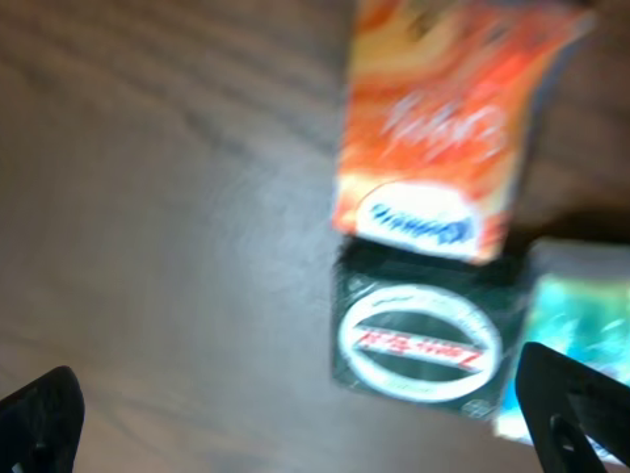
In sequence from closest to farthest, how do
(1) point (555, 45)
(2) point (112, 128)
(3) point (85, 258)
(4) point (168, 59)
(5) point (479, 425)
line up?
1. (1) point (555, 45)
2. (4) point (168, 59)
3. (2) point (112, 128)
4. (5) point (479, 425)
5. (3) point (85, 258)

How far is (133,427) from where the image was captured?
297 millimetres

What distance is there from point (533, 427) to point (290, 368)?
0.145 meters

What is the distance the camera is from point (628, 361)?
0.444ft

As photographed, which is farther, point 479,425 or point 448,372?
point 479,425

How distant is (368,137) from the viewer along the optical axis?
0.124 m

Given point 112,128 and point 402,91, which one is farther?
point 112,128

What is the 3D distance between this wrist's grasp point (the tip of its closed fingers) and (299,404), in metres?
0.149

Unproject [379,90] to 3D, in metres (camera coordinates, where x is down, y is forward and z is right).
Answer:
(-0.040, 0.116, 0.017)

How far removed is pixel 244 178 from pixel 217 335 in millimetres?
95

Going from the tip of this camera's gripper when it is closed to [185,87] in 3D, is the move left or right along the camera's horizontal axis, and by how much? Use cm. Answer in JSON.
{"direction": "left", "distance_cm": 4.4}

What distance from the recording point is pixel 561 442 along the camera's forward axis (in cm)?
8.5

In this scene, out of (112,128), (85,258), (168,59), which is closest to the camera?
(168,59)

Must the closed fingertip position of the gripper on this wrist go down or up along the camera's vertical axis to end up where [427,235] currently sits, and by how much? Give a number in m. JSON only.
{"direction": "up", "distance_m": 0.035}

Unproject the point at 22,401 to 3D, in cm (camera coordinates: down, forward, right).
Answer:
(2.9, 7.2, -5.2)

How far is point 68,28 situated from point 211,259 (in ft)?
0.371

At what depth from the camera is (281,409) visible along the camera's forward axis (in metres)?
0.238

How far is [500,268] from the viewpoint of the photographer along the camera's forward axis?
14.5 centimetres

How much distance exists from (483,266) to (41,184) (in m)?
0.209

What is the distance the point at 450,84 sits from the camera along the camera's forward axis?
0.358 ft

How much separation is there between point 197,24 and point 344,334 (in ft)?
0.416

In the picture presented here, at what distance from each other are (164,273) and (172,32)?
0.377 ft

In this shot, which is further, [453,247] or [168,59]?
[168,59]

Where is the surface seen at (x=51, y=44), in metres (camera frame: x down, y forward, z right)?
(-0.080, 0.168, -0.109)

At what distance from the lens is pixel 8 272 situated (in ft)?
0.826

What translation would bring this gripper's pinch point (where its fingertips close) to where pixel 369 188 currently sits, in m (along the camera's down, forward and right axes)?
(-0.049, 0.036, 0.023)

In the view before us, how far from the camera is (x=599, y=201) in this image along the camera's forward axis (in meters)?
0.143
